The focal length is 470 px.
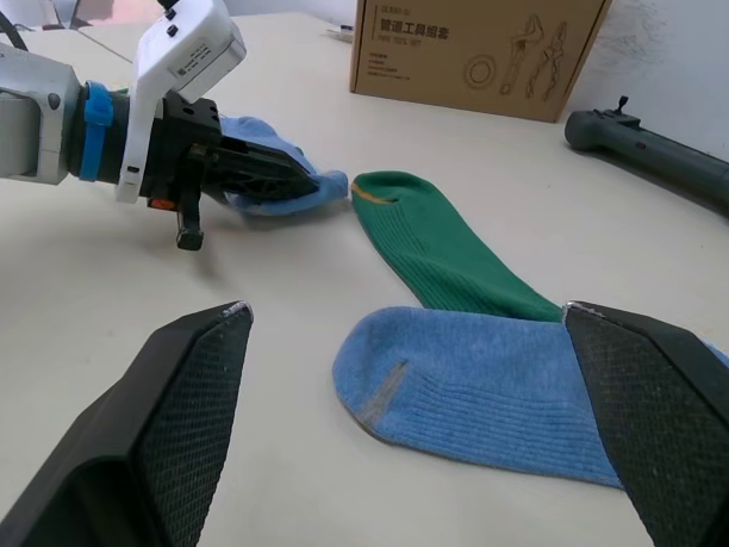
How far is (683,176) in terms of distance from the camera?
0.446m

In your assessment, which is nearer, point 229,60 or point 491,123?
point 229,60

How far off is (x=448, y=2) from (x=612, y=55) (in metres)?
0.236

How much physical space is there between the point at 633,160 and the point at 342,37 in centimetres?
48.1

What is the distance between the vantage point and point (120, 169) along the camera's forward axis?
245mm

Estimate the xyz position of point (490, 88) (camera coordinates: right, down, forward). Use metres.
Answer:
(0.149, -0.218, 0.543)

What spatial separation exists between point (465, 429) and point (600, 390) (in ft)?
0.421

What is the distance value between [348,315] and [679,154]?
15.72 inches

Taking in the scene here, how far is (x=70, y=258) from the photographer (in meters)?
0.265

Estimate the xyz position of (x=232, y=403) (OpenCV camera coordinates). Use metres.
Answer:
(-0.026, 0.025, 0.092)

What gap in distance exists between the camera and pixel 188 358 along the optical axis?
0.232ft

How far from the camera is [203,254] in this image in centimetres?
28.3

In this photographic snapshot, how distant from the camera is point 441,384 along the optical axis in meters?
0.225

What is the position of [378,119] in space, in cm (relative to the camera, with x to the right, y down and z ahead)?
(1.5, -16.5, 49.9)

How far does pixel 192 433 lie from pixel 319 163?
345 mm

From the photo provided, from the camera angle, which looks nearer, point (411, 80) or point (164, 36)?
point (164, 36)

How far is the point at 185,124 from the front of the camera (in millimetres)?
245

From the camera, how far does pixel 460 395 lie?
22.2cm

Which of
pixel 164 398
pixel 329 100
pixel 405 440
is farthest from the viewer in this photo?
pixel 329 100

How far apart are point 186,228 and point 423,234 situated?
156 mm

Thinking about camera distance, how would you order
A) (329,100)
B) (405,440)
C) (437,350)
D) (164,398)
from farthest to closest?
(329,100) > (437,350) > (405,440) > (164,398)

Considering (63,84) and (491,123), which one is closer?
(63,84)

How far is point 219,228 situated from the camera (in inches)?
12.02
